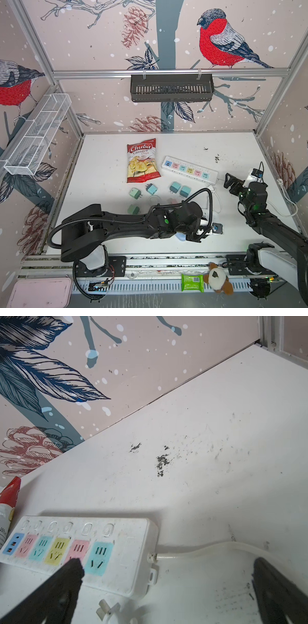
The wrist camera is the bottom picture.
- How far should you strafe to line up with the coloured power strip @ (129, 550), in m? Count right as positive.
= -0.041
- How much does the wrist need to advance for the fingertips to be even with the coloured power strip @ (129, 550), in m?
= 0.077
